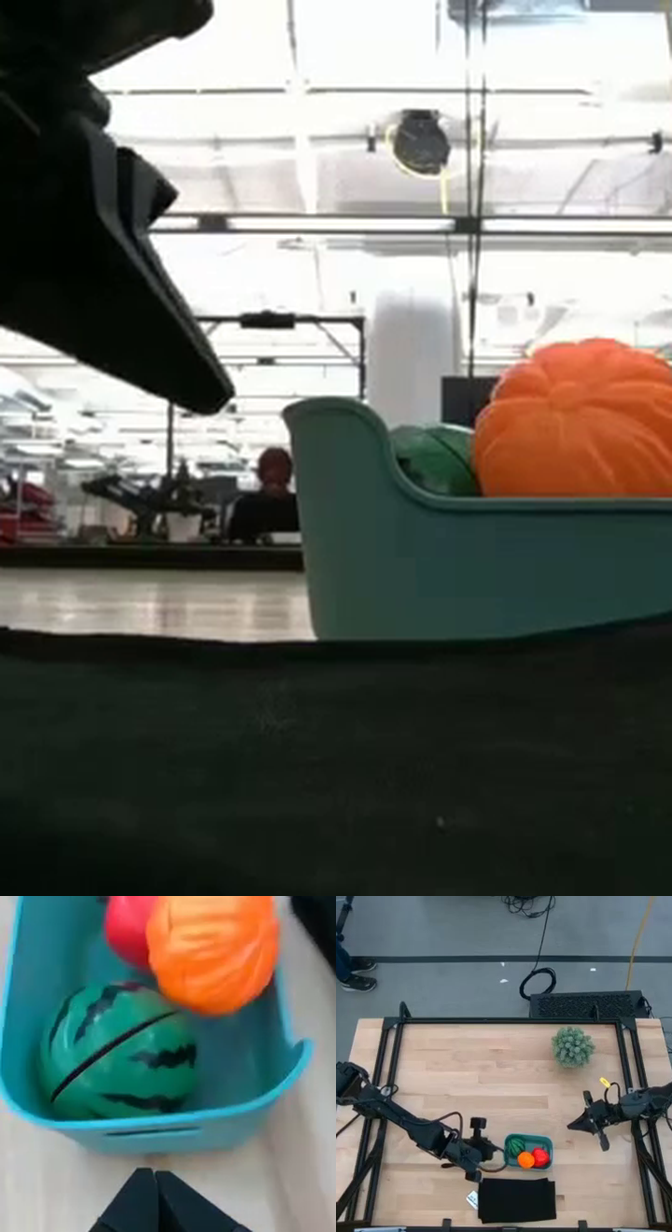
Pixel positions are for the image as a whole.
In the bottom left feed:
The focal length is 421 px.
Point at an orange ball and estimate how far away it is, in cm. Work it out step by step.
Location: (214, 944)
Edge pixels: (149, 948), (276, 948)
Apparent span = 276 - 149 = 127 px
Real span ≈ 4.3 cm
Depth = focal length * real span / apparent span = 421 * 4.3 / 127 = 14.3 cm
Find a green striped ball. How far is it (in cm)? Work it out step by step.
Location: (117, 1052)
Edge pixels: (41, 1050), (195, 1040)
Apparent span = sqrt((195 - 41)^2 + (1050 - 1040)^2) = 154 px
Real span ≈ 5.5 cm
Depth = focal length * real span / apparent span = 421 * 5.5 / 154 = 15.0 cm
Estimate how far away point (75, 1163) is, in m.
0.190
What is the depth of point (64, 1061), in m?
0.146
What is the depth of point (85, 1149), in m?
0.192
